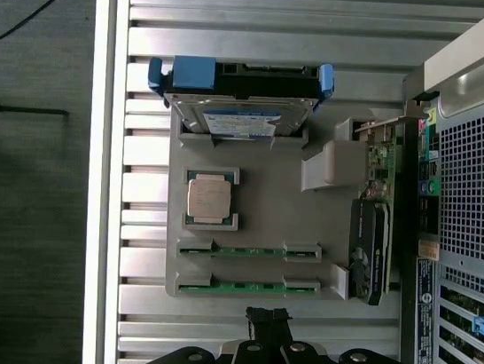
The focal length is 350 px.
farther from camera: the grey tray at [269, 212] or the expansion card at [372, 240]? the grey tray
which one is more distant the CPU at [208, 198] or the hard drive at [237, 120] the CPU
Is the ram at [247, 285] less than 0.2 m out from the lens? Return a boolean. false
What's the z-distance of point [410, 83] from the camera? approximately 0.359 m
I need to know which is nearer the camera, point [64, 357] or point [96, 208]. point [96, 208]
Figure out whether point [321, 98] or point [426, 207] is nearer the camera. point [321, 98]
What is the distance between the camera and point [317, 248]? approximately 0.345 m
